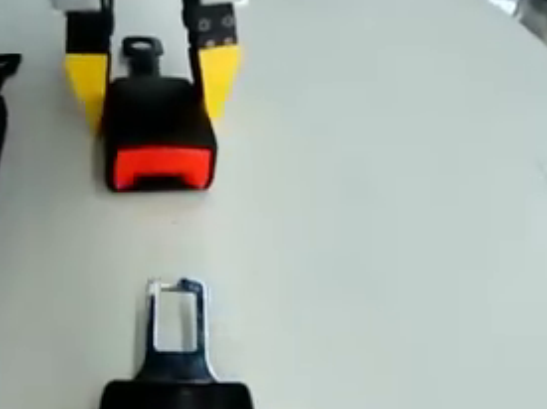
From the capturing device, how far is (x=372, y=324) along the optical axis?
0.18 metres

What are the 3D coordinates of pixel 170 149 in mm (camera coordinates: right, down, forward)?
(-44, -24, 178)

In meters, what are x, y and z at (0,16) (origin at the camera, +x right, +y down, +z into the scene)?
(-0.232, -0.184, 0.298)

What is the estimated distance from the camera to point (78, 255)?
6.28 inches

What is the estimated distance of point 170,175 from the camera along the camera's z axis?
0.609 ft

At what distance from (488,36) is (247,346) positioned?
0.72m

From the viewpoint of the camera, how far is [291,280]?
180 millimetres

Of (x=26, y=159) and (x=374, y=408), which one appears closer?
(x=374, y=408)

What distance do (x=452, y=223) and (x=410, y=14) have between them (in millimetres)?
420

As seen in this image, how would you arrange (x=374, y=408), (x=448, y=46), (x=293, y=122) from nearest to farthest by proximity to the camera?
1. (x=374, y=408)
2. (x=293, y=122)
3. (x=448, y=46)

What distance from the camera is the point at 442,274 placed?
8.21 inches

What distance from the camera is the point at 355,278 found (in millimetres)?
190

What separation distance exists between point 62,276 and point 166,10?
0.29 meters

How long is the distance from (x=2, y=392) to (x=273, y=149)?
0.18 m

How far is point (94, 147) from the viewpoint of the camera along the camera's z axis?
0.669ft

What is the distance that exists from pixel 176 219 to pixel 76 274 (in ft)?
0.17

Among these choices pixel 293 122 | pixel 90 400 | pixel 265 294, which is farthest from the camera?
pixel 293 122

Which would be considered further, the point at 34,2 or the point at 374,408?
the point at 34,2

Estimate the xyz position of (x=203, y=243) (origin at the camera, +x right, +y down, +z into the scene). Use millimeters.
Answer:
(-30, 17, 181)

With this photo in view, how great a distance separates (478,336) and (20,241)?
222 millimetres

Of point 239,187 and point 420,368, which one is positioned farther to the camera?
point 239,187

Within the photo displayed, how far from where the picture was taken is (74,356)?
0.429 feet

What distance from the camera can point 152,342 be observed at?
13.7 centimetres
